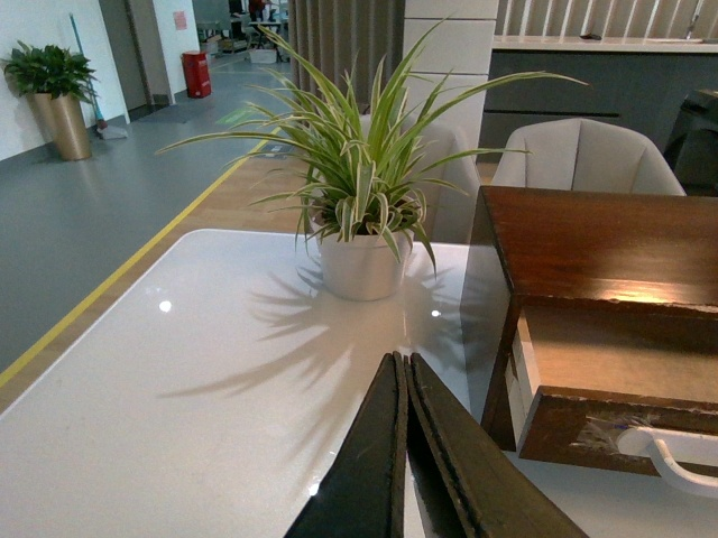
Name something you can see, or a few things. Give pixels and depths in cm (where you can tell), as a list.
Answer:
- potted striped plant [361, 214]: 54.3 cm
- drawer [611, 392]

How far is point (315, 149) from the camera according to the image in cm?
64.9

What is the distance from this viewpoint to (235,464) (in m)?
0.47

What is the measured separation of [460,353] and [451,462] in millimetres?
585

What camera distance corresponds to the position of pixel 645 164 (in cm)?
108.8

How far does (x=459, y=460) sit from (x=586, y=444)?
31.9 cm

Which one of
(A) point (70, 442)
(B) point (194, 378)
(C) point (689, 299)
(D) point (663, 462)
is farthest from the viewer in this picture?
(B) point (194, 378)

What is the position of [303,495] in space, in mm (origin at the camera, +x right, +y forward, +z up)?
(-55, 444, -221)

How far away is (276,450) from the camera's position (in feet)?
1.61

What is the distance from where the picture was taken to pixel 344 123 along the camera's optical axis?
62.3 centimetres

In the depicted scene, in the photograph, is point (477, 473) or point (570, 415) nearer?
point (477, 473)

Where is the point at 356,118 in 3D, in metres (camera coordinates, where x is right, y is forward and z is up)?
(-0.003, 0.627, 0.220)

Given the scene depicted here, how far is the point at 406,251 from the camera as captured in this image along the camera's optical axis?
0.68m

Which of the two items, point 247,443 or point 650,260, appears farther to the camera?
point 247,443

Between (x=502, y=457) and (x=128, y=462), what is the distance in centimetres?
51.7

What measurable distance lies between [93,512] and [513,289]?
44.8cm

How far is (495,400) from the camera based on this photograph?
442 millimetres

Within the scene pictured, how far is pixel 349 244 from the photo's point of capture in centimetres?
65.2
